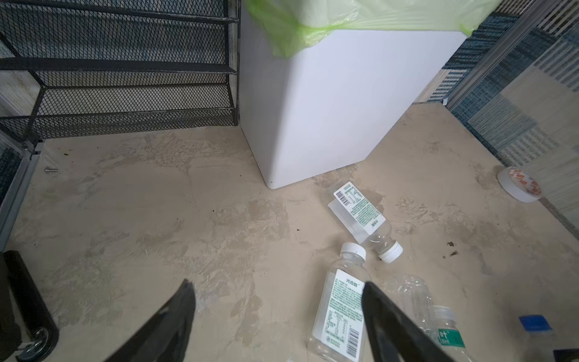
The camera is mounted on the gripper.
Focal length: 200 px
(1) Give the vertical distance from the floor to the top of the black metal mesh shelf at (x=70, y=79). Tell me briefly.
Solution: Its top is 102 millimetres up.
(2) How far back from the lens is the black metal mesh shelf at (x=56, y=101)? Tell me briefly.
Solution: I'd say 357 millimetres.
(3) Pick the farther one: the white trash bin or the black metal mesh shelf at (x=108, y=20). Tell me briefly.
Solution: Probably the black metal mesh shelf.
